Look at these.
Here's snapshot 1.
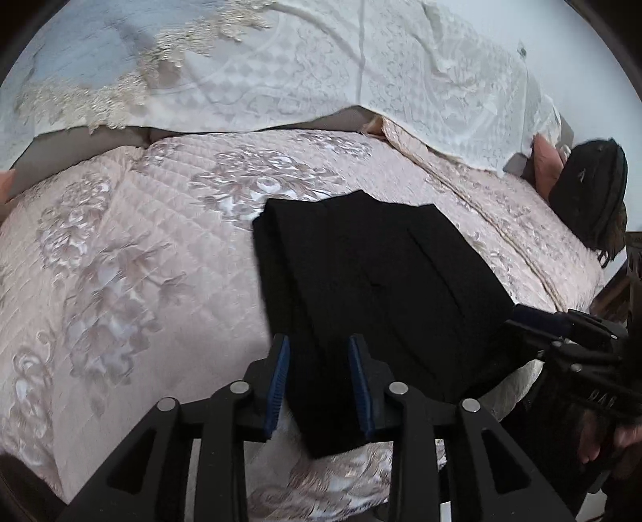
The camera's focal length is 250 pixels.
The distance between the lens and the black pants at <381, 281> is 17.2 centimetres.
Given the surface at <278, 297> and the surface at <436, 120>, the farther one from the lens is the surface at <436, 120>.
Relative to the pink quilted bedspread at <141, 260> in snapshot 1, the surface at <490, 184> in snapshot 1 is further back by 33.0 centimetres.
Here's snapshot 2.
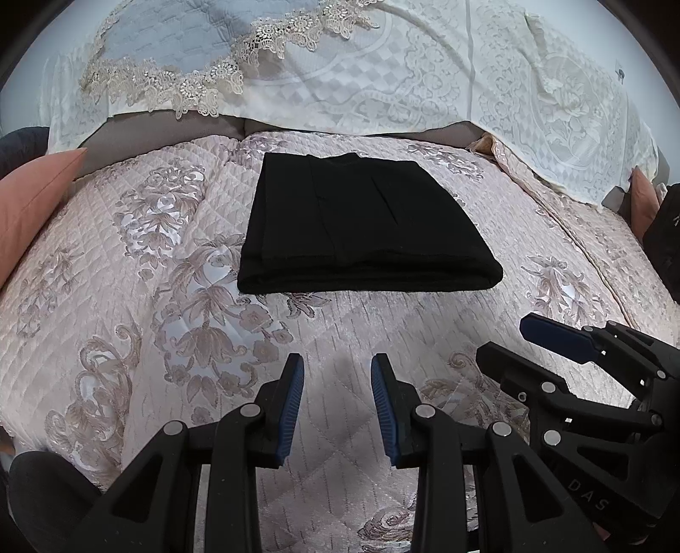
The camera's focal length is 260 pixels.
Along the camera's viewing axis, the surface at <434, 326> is 17.8 centimetres out.
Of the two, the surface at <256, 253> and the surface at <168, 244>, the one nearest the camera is the surface at <256, 253>.
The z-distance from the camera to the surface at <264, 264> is 17.7 centimetres.
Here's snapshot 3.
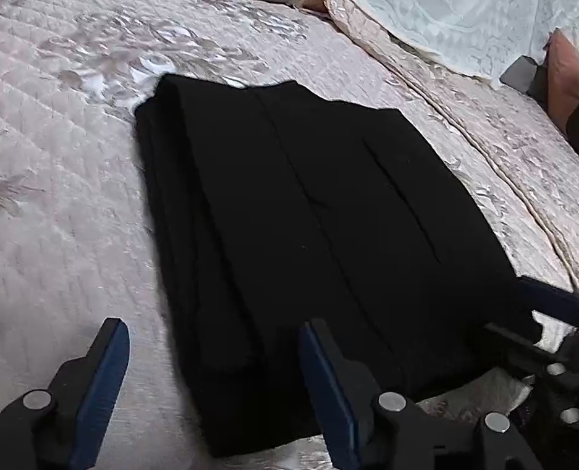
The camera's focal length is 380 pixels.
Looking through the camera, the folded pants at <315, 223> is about 17.1 centimetres away.
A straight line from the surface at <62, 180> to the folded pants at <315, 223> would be 12.6 centimetres long.
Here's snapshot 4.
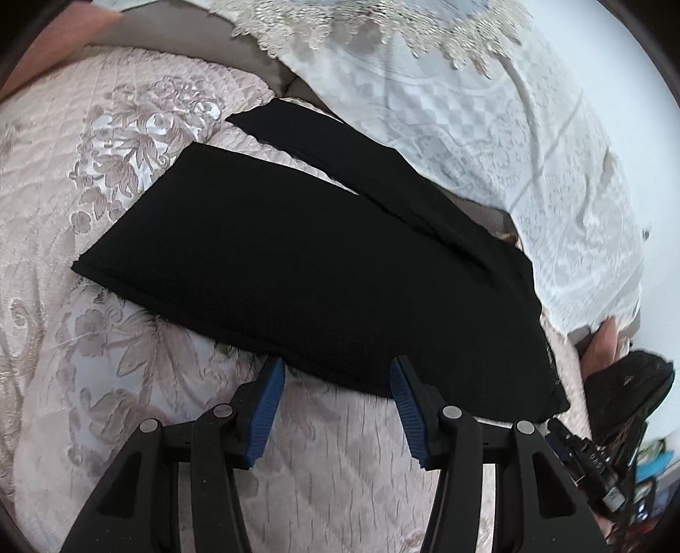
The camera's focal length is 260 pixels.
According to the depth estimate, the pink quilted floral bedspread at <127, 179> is 13.3 centimetres from the camera.
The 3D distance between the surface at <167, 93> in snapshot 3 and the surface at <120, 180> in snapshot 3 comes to 5.8 centimetres.
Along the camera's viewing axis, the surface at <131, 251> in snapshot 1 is 18.8 centimetres out.
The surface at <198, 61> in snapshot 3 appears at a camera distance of 29.6 centimetres.
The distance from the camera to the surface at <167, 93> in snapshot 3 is 19.6 centimetres.
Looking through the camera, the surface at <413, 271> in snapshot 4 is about 21.6 centimetres away.
